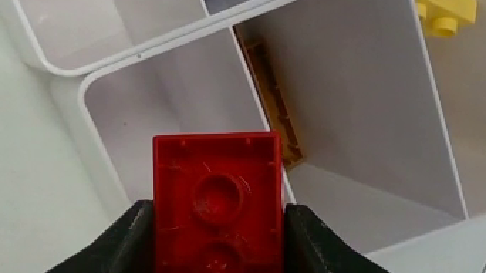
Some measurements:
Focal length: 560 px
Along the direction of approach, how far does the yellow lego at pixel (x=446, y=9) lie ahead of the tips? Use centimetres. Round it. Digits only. 8
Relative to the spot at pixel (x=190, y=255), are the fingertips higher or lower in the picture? higher
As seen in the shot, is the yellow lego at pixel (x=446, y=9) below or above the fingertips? above
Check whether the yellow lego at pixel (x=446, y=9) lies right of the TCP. yes
